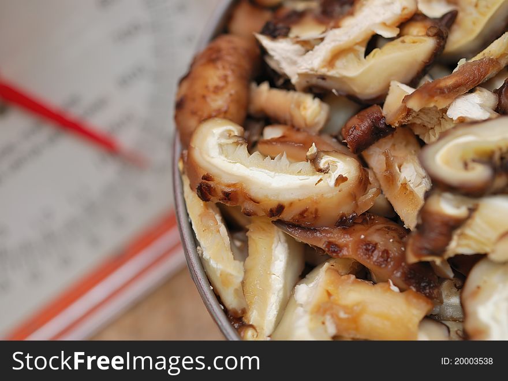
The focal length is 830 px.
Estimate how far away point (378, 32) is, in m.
0.18
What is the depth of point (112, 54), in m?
0.26
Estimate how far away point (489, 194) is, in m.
0.16
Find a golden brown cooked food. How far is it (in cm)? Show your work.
Location: (276, 180)
Edge pixels: (187, 157), (373, 202)
Size in pixels = sqrt((373 - 187)^2 + (202 - 157)^2) = 191 px
Actual size ≈ 4.0 cm
Distance = focal length * actual size / size in pixels = 830 * 4.0 / 191 = 17.4 cm
